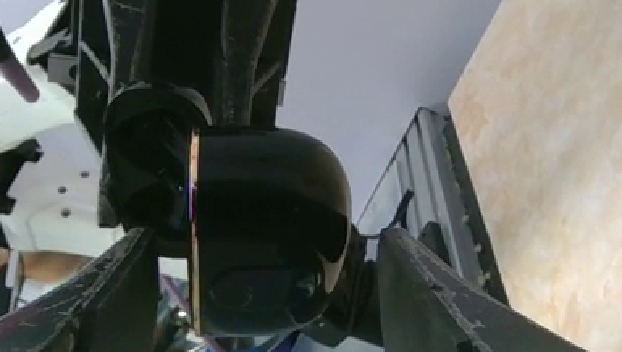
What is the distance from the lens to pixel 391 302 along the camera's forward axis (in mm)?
133

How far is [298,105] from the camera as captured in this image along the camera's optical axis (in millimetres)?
813

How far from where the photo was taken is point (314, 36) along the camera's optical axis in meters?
0.768

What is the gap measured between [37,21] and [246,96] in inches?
10.49

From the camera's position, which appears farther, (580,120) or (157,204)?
(580,120)

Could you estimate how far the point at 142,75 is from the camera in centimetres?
16.9

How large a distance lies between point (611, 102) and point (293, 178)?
1.177 ft

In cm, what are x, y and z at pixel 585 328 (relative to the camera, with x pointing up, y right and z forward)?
(-8.1, 14.6, 38.1)

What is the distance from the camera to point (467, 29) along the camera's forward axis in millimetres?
755

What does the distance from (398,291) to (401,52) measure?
0.672m

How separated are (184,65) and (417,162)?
55.0 centimetres

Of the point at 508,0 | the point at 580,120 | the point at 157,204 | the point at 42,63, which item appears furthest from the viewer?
the point at 508,0

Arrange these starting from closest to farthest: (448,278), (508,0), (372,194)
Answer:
(448,278) → (508,0) → (372,194)

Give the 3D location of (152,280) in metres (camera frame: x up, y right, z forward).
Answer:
(-0.020, -0.030, 0.133)

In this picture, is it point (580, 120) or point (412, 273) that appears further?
point (580, 120)

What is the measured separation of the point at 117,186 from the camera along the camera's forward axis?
151mm

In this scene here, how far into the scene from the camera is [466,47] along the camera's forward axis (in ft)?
2.513

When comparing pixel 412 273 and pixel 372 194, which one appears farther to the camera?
pixel 372 194

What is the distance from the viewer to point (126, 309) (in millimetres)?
110

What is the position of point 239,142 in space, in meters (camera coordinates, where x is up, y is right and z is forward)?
(0.006, -0.013, 0.126)

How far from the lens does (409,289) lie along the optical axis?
0.114m

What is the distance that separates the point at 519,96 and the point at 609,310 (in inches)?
9.34

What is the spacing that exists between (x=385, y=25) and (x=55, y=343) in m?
0.705
